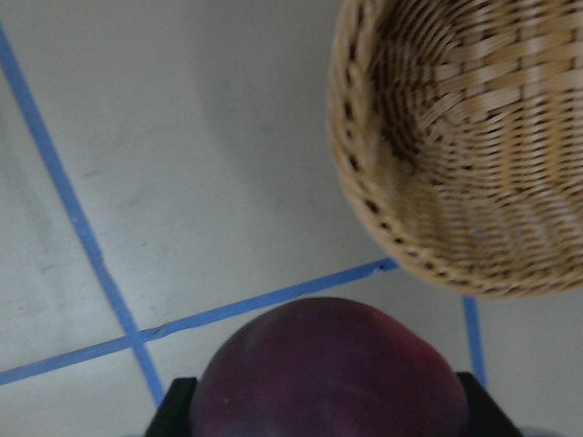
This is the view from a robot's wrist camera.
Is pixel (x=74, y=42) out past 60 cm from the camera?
no
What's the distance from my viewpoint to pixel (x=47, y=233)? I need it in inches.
11.9 in
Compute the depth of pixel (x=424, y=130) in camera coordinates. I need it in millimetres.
297 mm
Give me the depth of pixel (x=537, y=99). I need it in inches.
11.7 in
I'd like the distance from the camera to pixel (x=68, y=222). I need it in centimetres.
30.1 cm
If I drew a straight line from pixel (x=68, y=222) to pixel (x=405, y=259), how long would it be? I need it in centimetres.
20.5 cm
